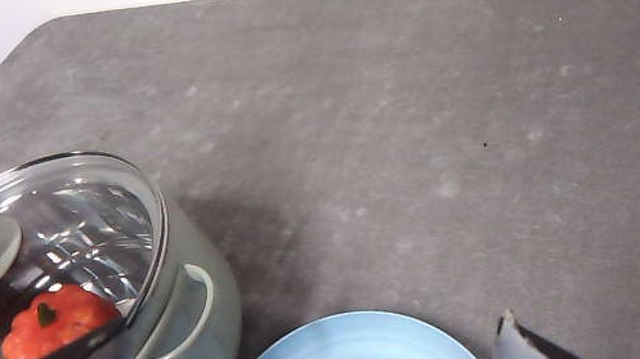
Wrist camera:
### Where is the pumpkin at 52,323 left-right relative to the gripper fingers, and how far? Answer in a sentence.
Measured left/right from the fingertips, the pumpkin at 52,323 sits 0.173 m left.

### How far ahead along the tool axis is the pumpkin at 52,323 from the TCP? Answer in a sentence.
The axial distance from the jaws to the pumpkin at 52,323 is 0.220 m.

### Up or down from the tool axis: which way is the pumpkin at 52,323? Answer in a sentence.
For pointing at the pumpkin at 52,323, the required vertical shift in the gripper frame is down.

